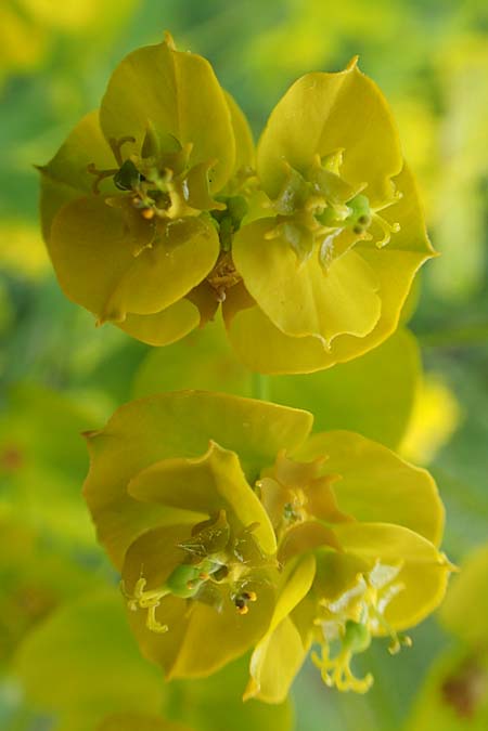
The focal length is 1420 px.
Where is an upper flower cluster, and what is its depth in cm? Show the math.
Location: (236, 214)
Opposite edges: (41, 172), (428, 253)
Size in the image = √((428 − 41)² + (253 − 172)²) = 395 px
Real size ≈ 2.3 cm
Distance = focal length × real size ÷ size in the image = 1420 × 2.3 ÷ 395 = 8.3 cm
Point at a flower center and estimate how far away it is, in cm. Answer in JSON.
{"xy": [328, 212], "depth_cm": 8.1}
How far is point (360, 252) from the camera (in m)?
0.09
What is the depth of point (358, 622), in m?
0.09
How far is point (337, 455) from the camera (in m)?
0.09
